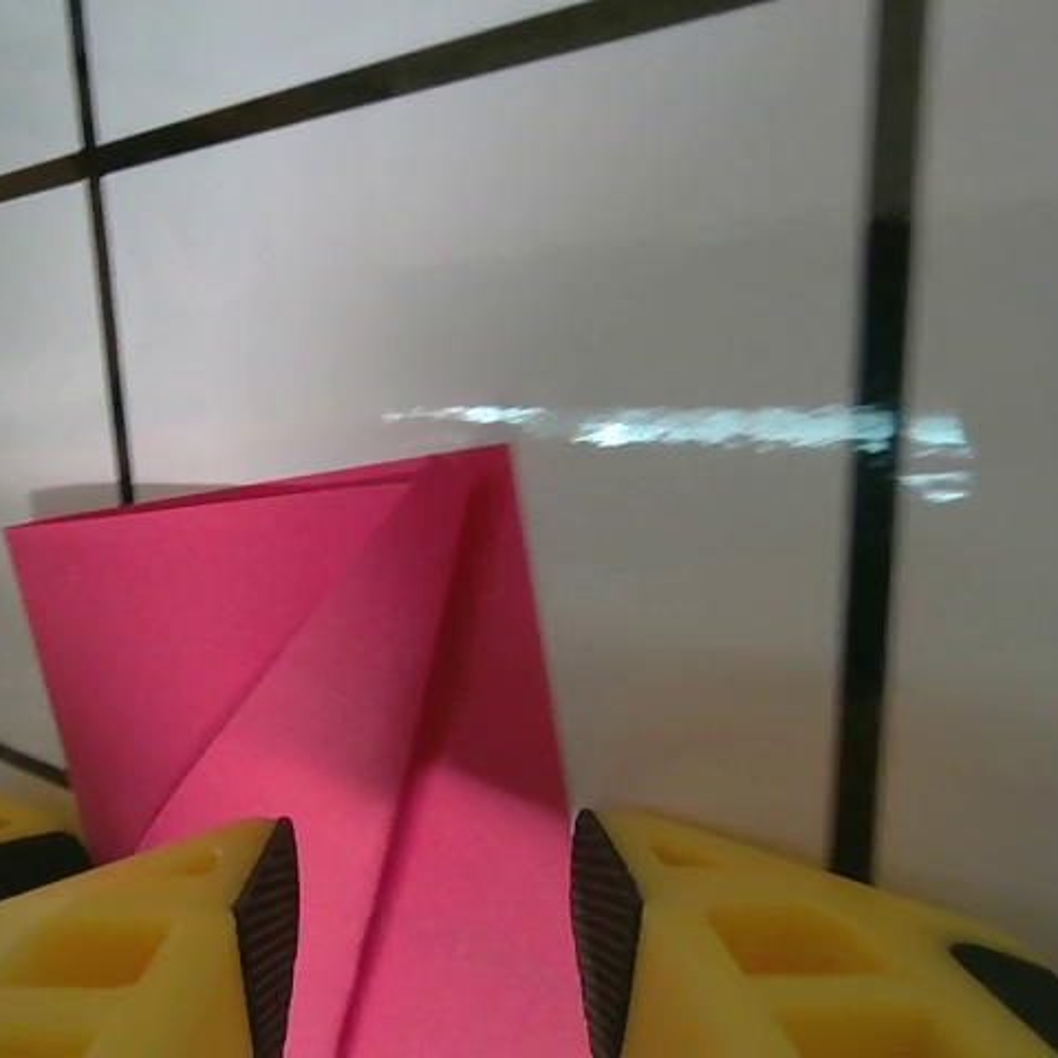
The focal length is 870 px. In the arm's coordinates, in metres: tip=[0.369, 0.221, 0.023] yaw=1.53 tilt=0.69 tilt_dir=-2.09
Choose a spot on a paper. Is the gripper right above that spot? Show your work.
Paper: at (309, 640)
Where the gripper would land: (487, 821)
Offset right in the image ≈ -0.025 m
Offset up in the image ≈ 0.019 m
Image right, in the arm's axes = (cos(yaw), sin(yaw)) = (cos(1.53), sin(1.53)) = (0.041, 0.999)
Image up, in the arm's axes = (-sin(yaw), cos(yaw)) = (-0.999, 0.041)
Move = offset right × image right + offset up × image up = -0.025 × (0.041, 0.999) + 0.019 × (-0.999, 0.041) = (-0.020, -0.024) m
Target = tip + move = (0.369, 0.221) + (-0.020, -0.024) = (0.349, 0.197) m
Length of the move = √((-0.020)² + (-0.024)²) = 0.031 m
Lined up (within 0.02 m)? 0.031 ≥ 0.02, so no
